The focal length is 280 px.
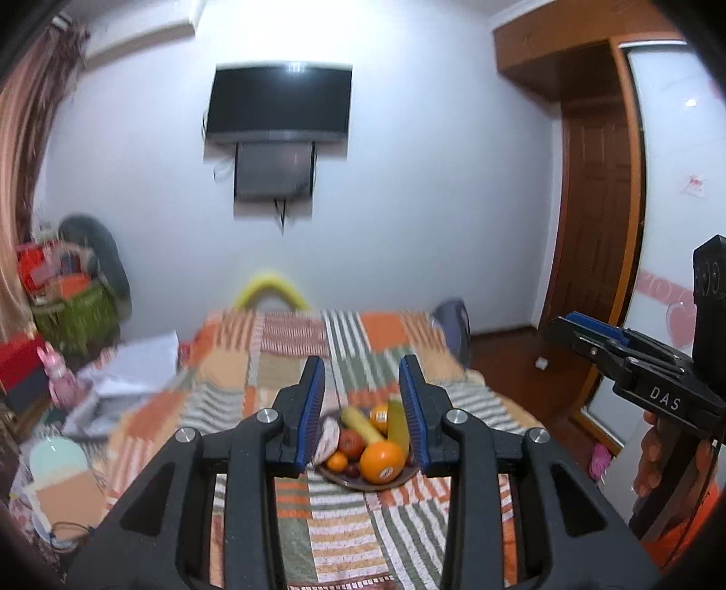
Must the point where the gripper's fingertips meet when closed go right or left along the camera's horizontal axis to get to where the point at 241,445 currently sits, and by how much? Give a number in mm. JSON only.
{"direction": "left", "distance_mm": 33}

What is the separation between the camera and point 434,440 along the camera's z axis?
71 millimetres

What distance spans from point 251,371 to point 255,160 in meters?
1.040

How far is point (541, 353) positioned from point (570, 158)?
156.3cm

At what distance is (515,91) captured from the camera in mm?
1440

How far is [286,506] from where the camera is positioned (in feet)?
0.944

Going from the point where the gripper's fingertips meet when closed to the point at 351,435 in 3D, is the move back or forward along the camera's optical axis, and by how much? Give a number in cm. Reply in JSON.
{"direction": "forward", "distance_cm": 26.0}

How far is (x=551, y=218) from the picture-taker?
1.855 meters

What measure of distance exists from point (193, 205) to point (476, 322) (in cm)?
200.3

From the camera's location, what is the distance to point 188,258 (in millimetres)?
1279

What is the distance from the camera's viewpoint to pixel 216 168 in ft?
3.872

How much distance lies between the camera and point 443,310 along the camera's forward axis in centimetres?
163.7

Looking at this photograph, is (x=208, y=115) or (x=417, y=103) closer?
(x=208, y=115)

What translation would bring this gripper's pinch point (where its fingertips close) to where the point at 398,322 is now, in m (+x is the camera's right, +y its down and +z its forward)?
(0.100, 0.052, 0.679)

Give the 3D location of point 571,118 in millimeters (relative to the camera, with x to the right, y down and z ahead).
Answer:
(1644, -1379, 1408)

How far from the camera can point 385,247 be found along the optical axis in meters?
1.569

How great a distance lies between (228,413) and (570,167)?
2.486 metres

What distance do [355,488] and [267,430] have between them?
0.365m

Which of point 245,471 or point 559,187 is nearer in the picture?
point 245,471

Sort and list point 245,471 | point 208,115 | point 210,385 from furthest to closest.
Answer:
point 208,115 → point 210,385 → point 245,471

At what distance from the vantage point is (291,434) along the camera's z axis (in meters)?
0.073

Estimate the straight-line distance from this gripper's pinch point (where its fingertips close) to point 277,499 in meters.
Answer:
0.326

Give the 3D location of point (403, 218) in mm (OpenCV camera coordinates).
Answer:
(222, -420, 1544)

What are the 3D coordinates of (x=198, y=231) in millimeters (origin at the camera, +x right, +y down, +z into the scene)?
(-868, -319, 1255)

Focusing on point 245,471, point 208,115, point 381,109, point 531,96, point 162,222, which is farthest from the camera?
point 531,96

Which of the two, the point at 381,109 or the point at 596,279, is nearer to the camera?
the point at 381,109

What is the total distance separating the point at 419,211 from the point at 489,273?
726 mm
